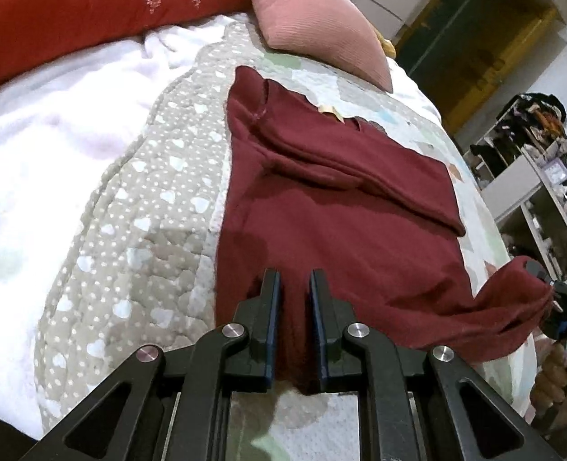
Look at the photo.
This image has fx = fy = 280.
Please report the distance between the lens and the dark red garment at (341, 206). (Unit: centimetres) 28.2 cm.
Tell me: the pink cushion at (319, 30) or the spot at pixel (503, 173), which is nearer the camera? The pink cushion at (319, 30).
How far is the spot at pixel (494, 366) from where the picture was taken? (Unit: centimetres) 26.8 cm.
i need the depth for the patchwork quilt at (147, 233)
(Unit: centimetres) 18.2 cm.
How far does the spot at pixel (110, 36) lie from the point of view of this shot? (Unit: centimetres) 25.2 cm.
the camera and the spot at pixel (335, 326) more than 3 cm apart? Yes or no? Yes.
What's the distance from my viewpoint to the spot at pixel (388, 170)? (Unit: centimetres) 33.4 cm.
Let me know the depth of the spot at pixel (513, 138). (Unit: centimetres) 157.5 cm.
